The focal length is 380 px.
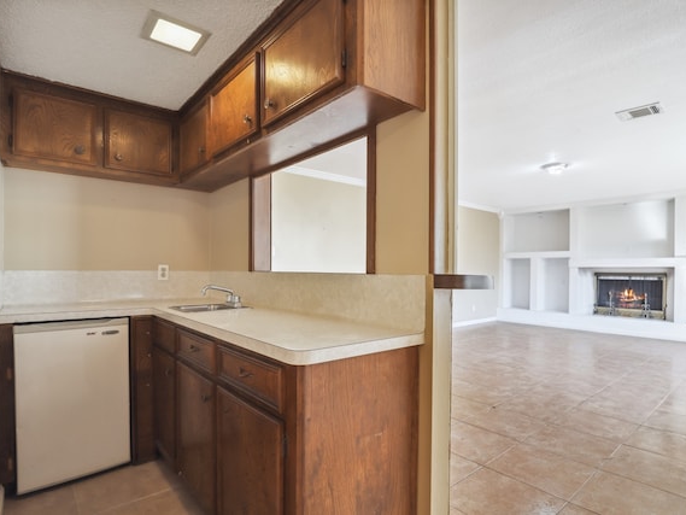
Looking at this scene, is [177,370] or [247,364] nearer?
[247,364]

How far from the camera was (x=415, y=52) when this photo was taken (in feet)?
4.64

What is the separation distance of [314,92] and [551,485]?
2281 mm

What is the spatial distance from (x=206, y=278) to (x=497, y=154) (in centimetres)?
345

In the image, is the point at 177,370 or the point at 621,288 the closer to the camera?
the point at 177,370

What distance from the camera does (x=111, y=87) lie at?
2.40 meters

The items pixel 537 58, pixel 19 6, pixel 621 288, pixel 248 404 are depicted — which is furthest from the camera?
pixel 621 288

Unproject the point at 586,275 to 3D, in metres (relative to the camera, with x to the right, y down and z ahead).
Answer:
(4.94, 0.37, 7.51)

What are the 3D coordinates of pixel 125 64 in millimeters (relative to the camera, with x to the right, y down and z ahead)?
(-1210, -1076, 2132)

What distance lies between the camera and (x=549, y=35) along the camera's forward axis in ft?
6.95

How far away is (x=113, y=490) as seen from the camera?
6.53 ft

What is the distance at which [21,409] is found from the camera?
6.31 ft

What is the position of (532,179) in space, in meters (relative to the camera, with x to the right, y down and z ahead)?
(2.79, -1.16, 5.49)

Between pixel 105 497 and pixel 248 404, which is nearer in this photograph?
pixel 248 404

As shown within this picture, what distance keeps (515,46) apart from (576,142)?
2.15 meters

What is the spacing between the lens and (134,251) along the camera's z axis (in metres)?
2.84

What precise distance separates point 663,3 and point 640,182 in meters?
4.76

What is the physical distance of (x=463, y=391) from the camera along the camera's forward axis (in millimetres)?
3485

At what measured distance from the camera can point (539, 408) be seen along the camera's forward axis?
3.06 metres

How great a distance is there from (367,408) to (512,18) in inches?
81.7

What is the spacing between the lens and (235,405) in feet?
4.58

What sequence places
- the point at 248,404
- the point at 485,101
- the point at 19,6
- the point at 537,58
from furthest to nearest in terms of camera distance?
the point at 485,101 → the point at 537,58 → the point at 19,6 → the point at 248,404

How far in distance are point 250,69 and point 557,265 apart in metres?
8.05
